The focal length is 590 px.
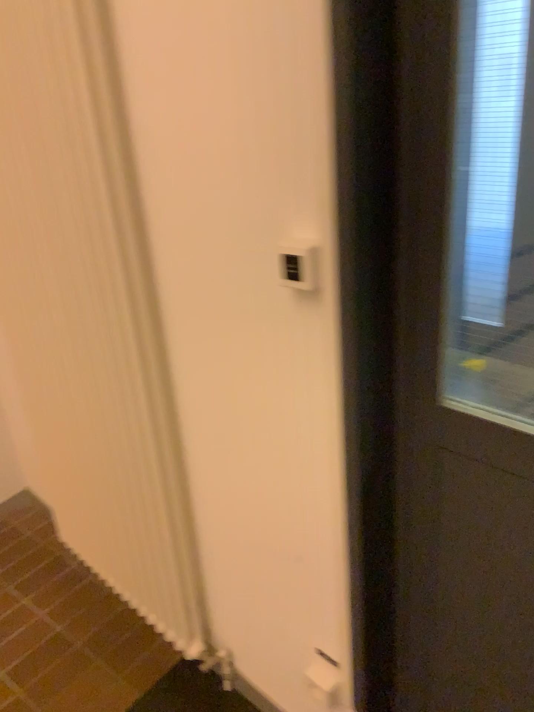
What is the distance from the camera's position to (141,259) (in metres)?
1.24

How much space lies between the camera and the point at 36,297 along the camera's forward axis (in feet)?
4.89

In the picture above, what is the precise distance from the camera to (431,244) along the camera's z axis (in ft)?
2.87

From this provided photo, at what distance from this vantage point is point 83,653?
6.02 feet

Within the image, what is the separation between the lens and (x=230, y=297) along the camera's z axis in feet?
3.65

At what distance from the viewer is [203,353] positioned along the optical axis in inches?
48.2

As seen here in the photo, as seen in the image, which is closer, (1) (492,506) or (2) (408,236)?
(2) (408,236)

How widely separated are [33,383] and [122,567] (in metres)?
0.61

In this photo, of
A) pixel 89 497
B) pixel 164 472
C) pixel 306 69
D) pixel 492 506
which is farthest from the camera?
pixel 89 497

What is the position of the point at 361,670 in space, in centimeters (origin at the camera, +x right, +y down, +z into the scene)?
(21, 70, 130)

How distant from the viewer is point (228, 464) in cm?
132

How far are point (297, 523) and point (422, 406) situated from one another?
0.40 meters

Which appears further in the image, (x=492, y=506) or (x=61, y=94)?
(x=61, y=94)

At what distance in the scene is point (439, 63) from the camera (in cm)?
79

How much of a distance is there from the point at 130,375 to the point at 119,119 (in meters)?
0.56

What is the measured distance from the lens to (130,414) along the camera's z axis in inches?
56.6

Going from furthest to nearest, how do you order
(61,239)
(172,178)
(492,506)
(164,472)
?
(164,472) → (61,239) → (172,178) → (492,506)

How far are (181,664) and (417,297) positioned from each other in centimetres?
143

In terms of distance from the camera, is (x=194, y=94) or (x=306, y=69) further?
(x=194, y=94)

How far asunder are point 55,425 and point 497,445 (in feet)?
4.26

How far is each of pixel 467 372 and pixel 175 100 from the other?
0.68m

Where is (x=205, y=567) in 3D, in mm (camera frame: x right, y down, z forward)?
(-159, 583, 1577)

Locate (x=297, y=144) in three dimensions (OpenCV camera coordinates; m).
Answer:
(0.05, -0.31, 0.90)
